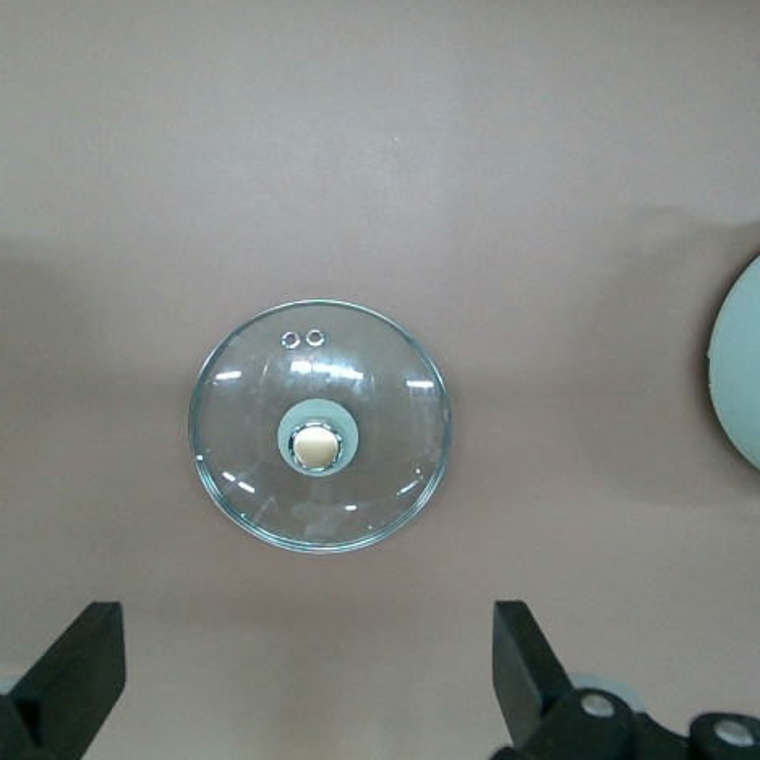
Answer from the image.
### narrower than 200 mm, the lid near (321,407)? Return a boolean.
false

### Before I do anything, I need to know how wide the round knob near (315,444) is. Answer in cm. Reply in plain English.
The estimated width of the round knob near (315,444) is 4.1 cm.

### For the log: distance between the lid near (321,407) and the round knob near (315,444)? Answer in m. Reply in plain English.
The Euclidean distance from the lid near (321,407) to the round knob near (315,444) measures 0.039 m.

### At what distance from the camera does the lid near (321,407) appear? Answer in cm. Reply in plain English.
From where the picture was taken, the lid near (321,407) is about 56.2 cm away.

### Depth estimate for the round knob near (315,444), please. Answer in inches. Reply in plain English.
The distance between the lens and the round knob near (315,444) is 21.2 in.

